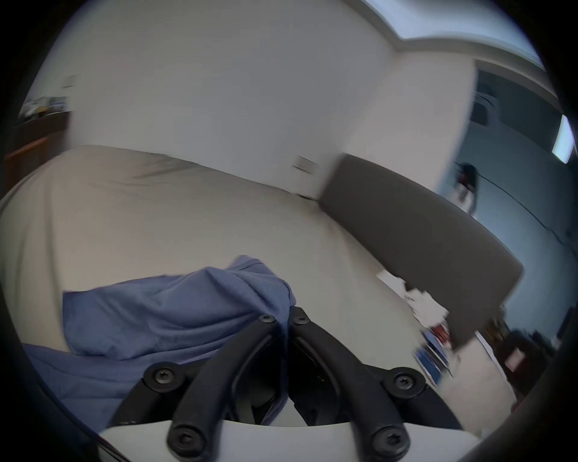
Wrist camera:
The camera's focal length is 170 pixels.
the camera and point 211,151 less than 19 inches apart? no
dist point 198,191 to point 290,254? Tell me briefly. The 3D distance between point 198,191 and point 290,254 comes to 19.5 inches.
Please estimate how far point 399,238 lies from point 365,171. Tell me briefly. The Euclidean distance from point 399,238 to point 365,171 measures 19.7 inches.
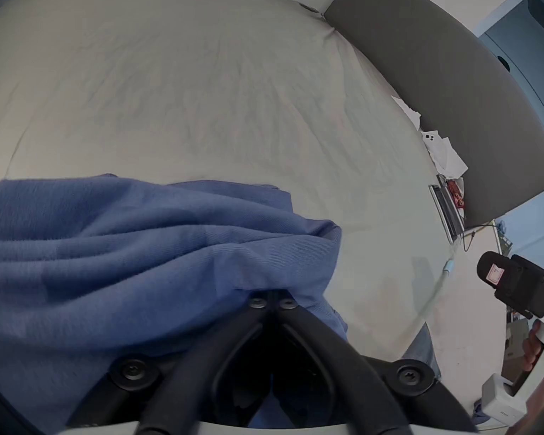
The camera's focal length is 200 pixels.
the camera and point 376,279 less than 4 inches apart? no
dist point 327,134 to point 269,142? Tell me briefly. The 3D distance between point 327,134 and point 269,142 comes to 3.6 inches.
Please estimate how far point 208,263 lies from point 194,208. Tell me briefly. The Euclidean distance from point 208,263 to point 194,208 measures 1.3 inches.
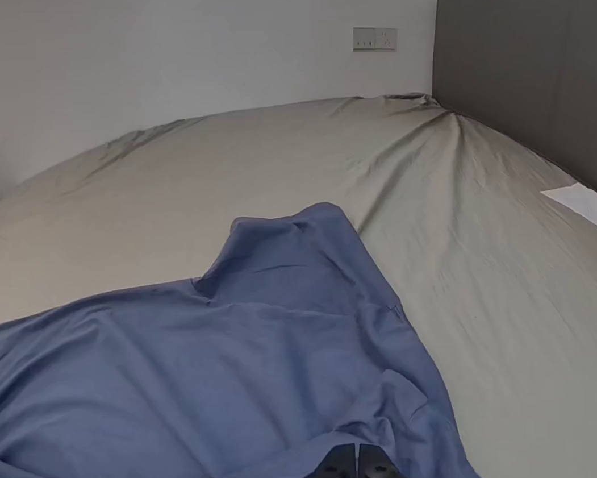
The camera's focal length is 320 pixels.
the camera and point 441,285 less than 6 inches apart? no
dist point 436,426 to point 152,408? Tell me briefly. The 3D distance between point 436,426 and point 152,408 comes to 9.2 inches.
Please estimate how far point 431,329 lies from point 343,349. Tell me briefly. The Euclidean distance from point 431,329 to point 343,349 measures 3.4 inches.
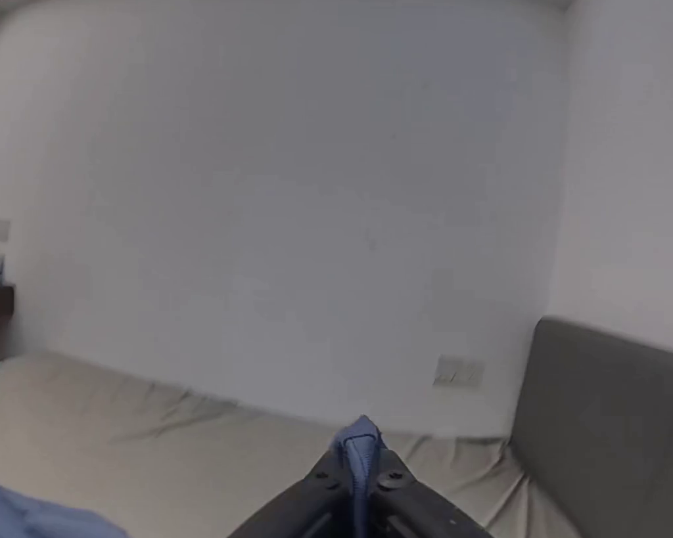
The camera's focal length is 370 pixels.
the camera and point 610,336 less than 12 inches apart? no
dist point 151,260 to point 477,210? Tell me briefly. The 3D distance between point 151,260 and point 477,210 comes to 47.7 inches.
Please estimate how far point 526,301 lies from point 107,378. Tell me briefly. The Euclidean distance from point 526,301 to point 107,378 measures 63.2 inches.
